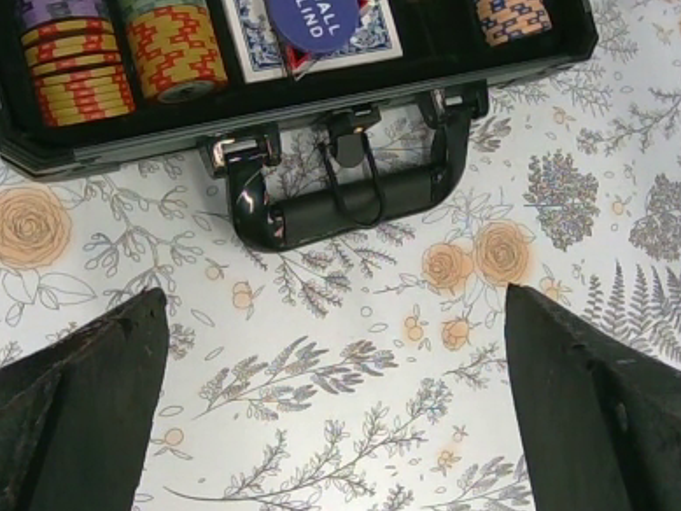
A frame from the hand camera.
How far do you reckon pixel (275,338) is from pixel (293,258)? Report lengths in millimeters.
43 mm
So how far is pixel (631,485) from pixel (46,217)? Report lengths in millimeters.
293 mm
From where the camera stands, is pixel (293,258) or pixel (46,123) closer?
pixel (46,123)
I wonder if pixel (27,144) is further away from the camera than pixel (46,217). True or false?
false
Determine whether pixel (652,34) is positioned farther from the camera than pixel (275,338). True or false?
true
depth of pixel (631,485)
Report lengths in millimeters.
86 mm
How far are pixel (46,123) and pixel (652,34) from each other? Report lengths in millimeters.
404 mm
